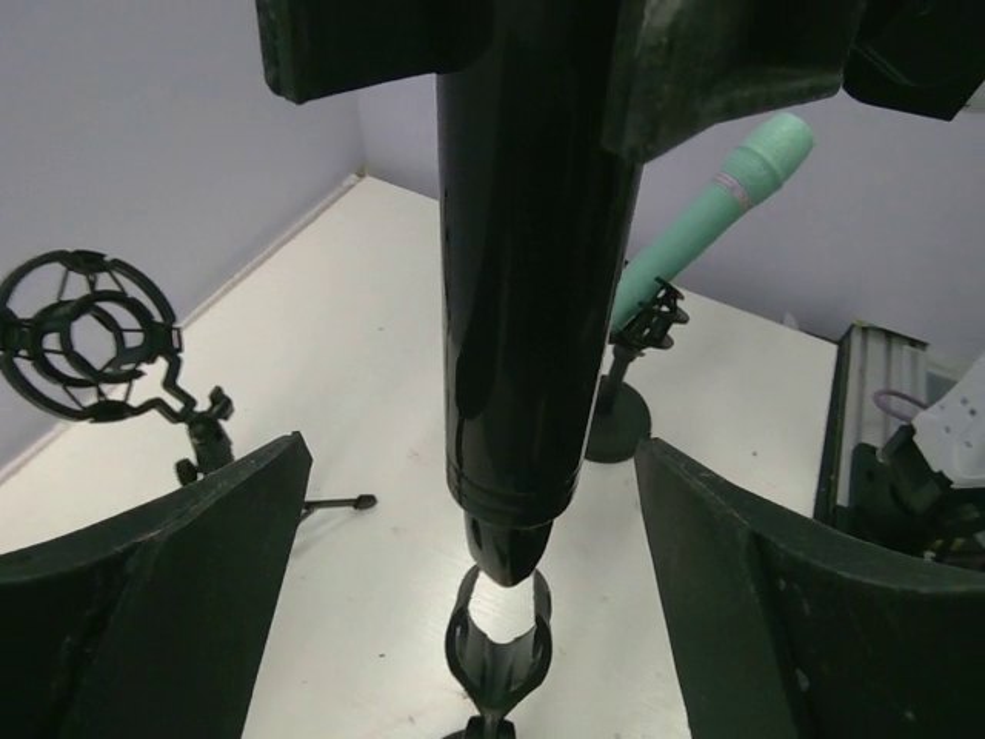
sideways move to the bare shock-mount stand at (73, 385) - 8.9 in to the left
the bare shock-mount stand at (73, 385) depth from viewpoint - 12.9 in
